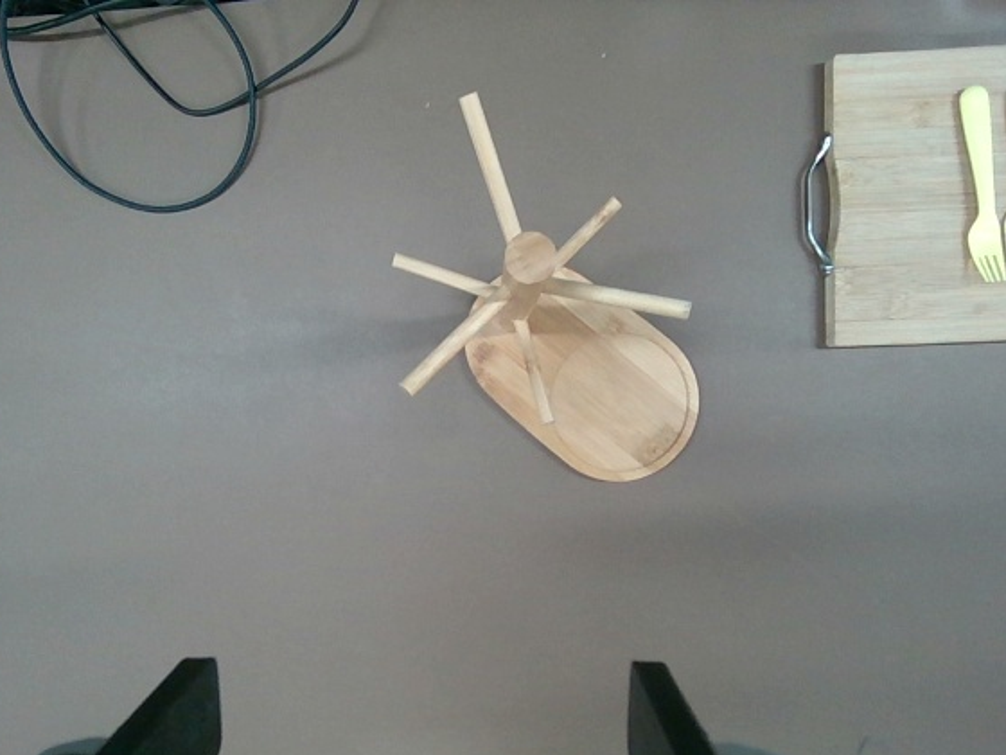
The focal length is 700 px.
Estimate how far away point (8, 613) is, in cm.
64.3
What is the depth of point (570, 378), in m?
0.602
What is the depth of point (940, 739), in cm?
62.4
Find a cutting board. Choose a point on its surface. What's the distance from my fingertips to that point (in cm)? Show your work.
Where the fingertips would meet: pixel (423, 702), depth ~ 16.4 cm
Cutting board: pixel (902, 286), depth ~ 58.1 cm
Forward = object depth - fingertip depth = 58.1 - 16.4 = 41.7 cm
Right of the fingertips ~ 37.7 cm
Down from the fingertips ~ -19.1 cm
Distance = sqrt(forward**2 + right**2 + down**2) = sqrt(41.7**2 + 37.7**2 + (-19.1)**2) = 59.4 cm
